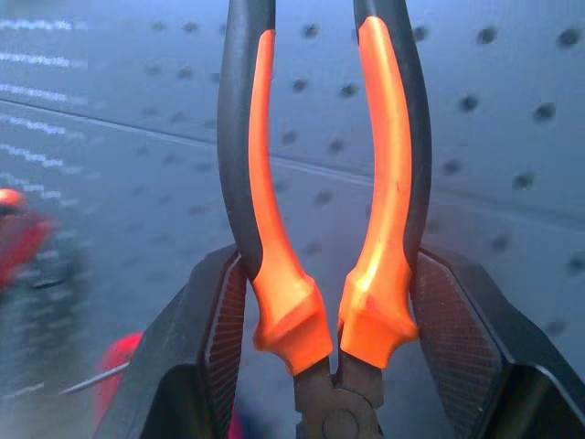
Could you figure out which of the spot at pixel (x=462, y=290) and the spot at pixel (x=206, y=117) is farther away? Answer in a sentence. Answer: Between the spot at pixel (x=462, y=290) and the spot at pixel (x=206, y=117), the object deeper in the scene is the spot at pixel (x=206, y=117).
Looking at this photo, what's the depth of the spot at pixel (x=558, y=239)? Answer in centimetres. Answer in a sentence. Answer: The spot at pixel (x=558, y=239) is at a depth of 12.6 cm.
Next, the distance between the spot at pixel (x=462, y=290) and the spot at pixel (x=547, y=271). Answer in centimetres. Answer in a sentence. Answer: The estimated distance from the spot at pixel (x=547, y=271) to the spot at pixel (x=462, y=290) is 8.1 cm.
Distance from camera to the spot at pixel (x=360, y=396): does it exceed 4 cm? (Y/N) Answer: Y
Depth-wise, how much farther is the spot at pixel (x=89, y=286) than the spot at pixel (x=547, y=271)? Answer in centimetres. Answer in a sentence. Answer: The depth of the spot at pixel (x=89, y=286) exceeds that of the spot at pixel (x=547, y=271) by 12.7 cm.
